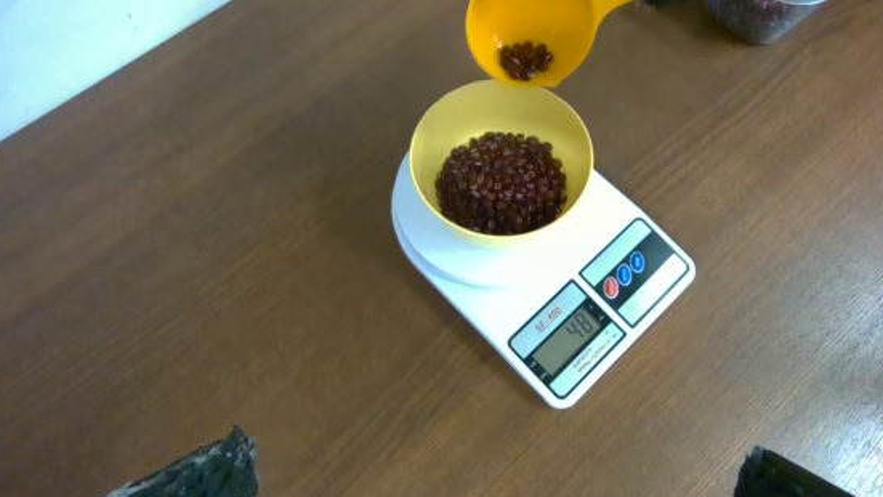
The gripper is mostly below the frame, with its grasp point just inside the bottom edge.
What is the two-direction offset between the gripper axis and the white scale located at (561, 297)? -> Right by 1.6 inches; down by 3.8 inches.
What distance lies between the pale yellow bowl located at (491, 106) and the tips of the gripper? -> About 12.7 inches.
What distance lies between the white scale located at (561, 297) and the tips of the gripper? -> About 11.1 inches.
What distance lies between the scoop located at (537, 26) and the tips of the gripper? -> About 9.5 inches.
